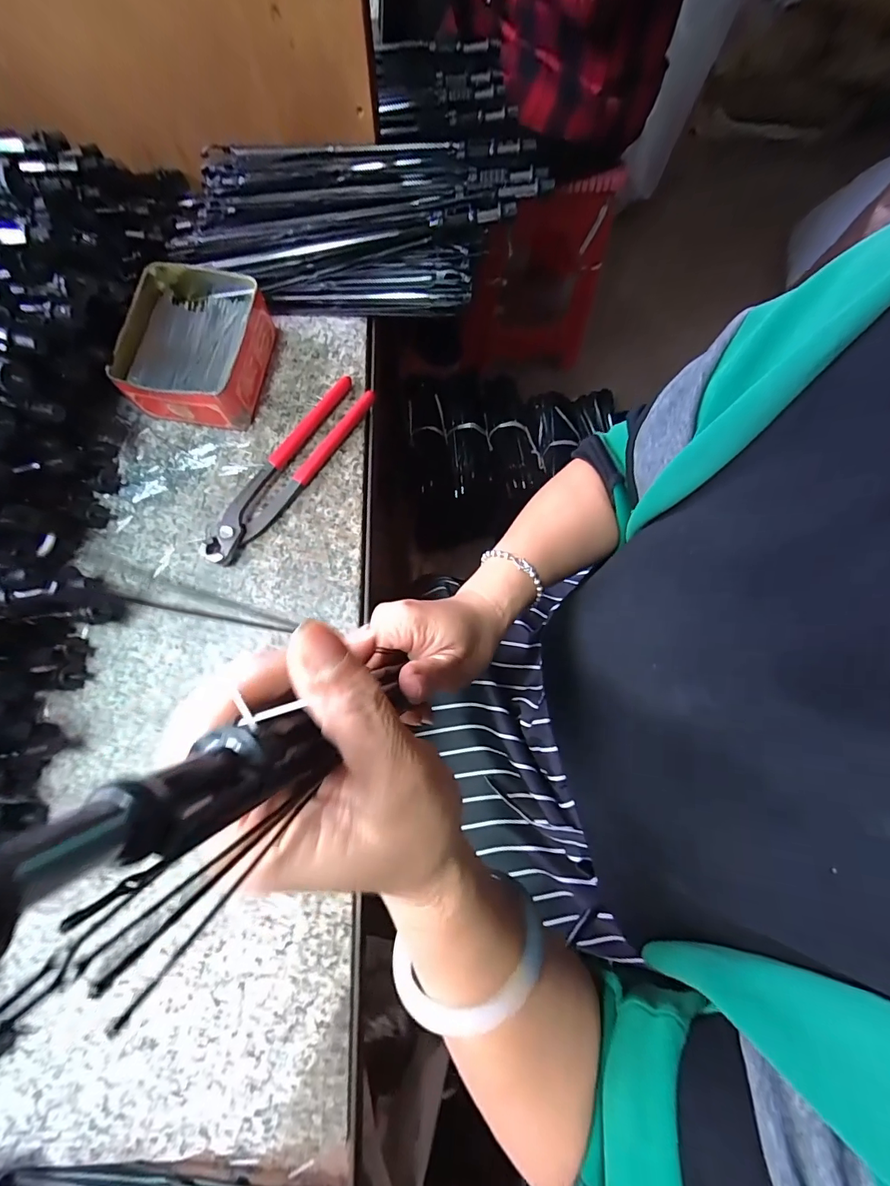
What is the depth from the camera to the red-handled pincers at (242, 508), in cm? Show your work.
Opposite edges: (367, 390), (217, 565)
Real size across the view ≈ 19.5 cm
Size in pixels = √((367 - 217)² + (565 - 390)²) = 230 px
Focal length ≈ 440 px
Depth = focal length × real size / size in pixels = 440 × 19.5 / 230 = 37.3 cm
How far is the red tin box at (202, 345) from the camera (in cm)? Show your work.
Opposite edges: (219, 269), (175, 422)
Real size across the view ≈ 13.6 cm
Size in pixels = √((219 - 175)² + (422 - 269)²) = 159 px
Depth = focal length × real size / size in pixels = 440 × 13.6 / 159 = 37.6 cm
